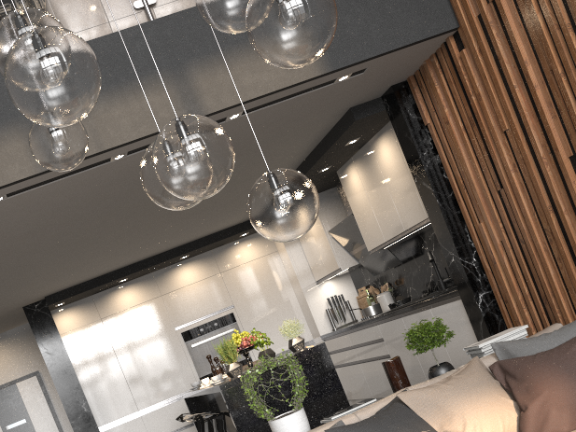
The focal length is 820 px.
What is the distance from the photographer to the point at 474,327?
19.6 feet

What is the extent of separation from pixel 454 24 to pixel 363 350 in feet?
12.4

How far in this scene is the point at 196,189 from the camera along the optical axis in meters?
2.35

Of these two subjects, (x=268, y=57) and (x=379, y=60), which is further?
(x=379, y=60)

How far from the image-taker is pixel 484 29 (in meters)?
5.16

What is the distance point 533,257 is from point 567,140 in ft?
2.79

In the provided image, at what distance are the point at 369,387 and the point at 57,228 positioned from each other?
3940 mm

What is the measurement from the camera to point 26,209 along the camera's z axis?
5.07 m

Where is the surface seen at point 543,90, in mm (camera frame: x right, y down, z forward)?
(1380, -655, 4814)

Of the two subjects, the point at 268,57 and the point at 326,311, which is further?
the point at 326,311

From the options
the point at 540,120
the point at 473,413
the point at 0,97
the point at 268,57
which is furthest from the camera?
the point at 540,120

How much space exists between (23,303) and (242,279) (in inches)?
99.4

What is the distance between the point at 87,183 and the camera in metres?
5.10

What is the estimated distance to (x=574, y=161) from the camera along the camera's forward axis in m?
4.75

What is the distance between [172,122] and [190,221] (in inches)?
217

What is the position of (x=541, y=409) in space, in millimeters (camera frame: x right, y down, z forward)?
(1221, 923, 3932)

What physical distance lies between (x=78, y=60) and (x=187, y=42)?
294 cm

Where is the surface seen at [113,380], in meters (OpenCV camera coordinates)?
(-1.95, 1.80, 8.88)

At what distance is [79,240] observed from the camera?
258 inches

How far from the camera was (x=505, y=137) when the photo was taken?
5.26 meters

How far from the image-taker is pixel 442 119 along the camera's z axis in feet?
19.1

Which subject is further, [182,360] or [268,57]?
[182,360]

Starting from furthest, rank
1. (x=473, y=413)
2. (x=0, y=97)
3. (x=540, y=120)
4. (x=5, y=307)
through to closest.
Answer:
(x=5, y=307), (x=540, y=120), (x=0, y=97), (x=473, y=413)
